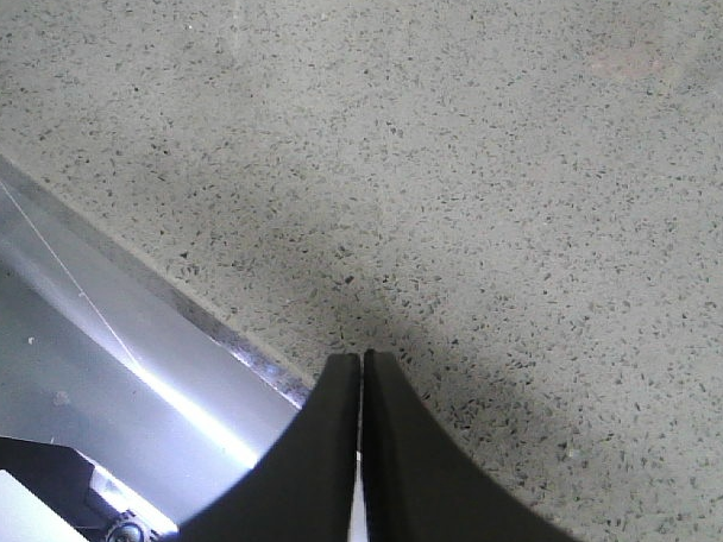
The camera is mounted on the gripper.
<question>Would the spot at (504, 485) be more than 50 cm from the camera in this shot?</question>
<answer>No</answer>
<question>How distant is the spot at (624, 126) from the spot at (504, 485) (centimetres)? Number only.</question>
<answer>18.5</answer>
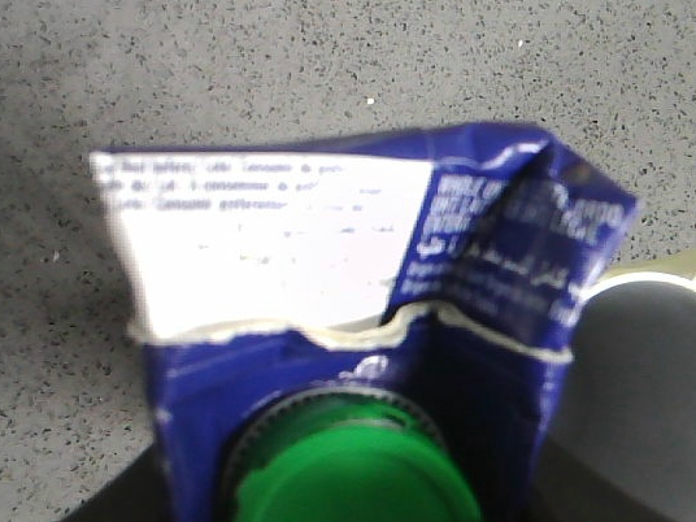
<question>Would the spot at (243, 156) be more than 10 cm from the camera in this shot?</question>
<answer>No</answer>
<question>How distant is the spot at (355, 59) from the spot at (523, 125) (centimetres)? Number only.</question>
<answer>25.2</answer>
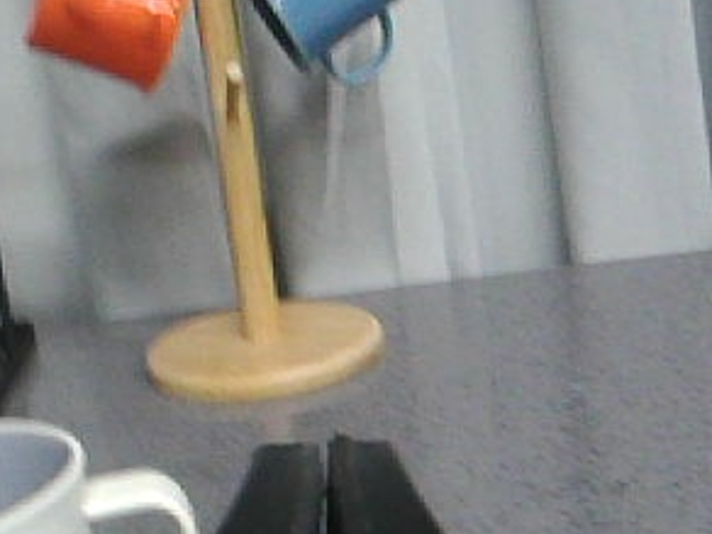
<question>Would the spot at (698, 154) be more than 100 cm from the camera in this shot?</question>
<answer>No</answer>
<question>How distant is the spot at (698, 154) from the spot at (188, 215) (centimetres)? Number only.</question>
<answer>32.6</answer>
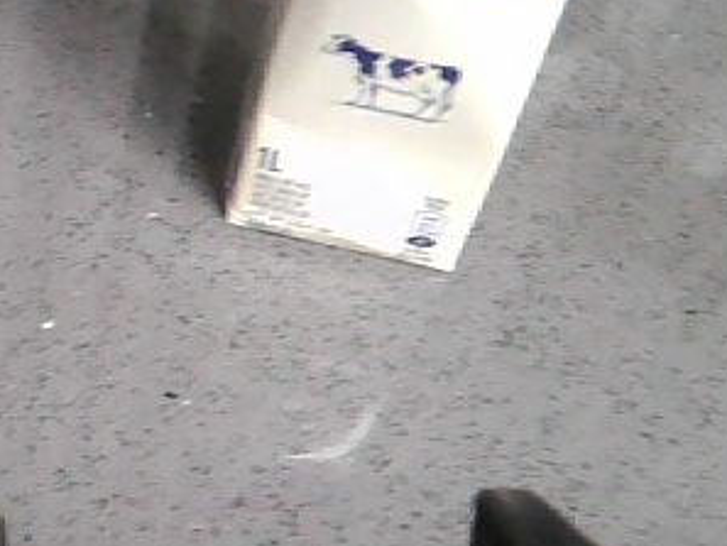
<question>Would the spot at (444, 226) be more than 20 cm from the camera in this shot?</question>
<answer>Yes</answer>
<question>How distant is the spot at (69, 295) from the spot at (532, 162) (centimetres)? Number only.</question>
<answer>18.0</answer>
